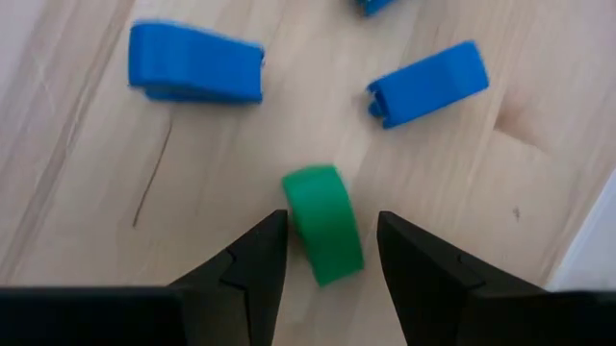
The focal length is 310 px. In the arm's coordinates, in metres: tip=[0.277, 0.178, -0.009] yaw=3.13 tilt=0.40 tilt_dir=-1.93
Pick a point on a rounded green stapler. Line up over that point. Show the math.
Rounded green stapler: pixel (323, 223)
Spot straight below the gripper: (338, 226)
Error right in the image ≈ -0.007 m
Error up in the image ≈ 0.003 m
Image right, in the arm's axes = (cos(yaw), sin(yaw)) = (cos(3.13), sin(3.13)) = (-1.000, 0.012)
Image up, in the arm's axes = (-sin(yaw), cos(yaw)) = (-0.012, -1.000)
Move = error right · image right + error up · image up = -0.007 · (-1.000, 0.012) + 0.003 · (-0.012, -1.000) = (0.007, -0.003) m
New position = tip + move = (0.277, 0.178) + (0.007, -0.003) = (0.284, 0.175) m
Length of the move = √(0.007² + (-0.003)²) = 0.008 m
Lined up before moving (within 0.02 m)? 0.008 < 0.02, so yes
